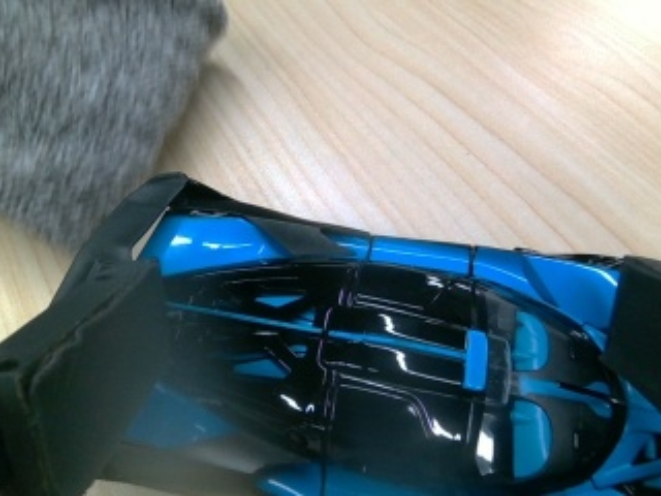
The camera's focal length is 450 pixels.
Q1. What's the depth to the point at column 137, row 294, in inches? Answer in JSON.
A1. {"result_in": 2.9}

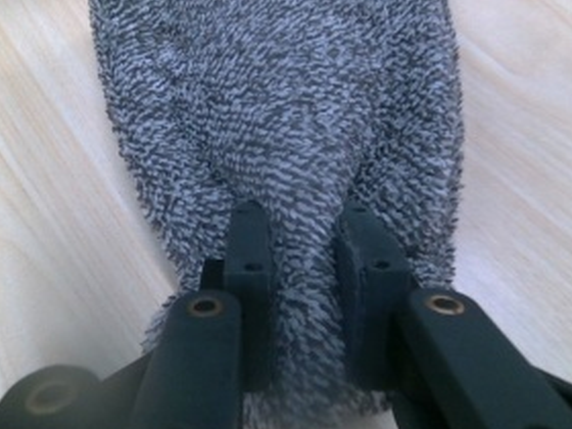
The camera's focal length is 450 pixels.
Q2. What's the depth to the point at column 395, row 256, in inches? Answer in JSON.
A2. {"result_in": 3.1}

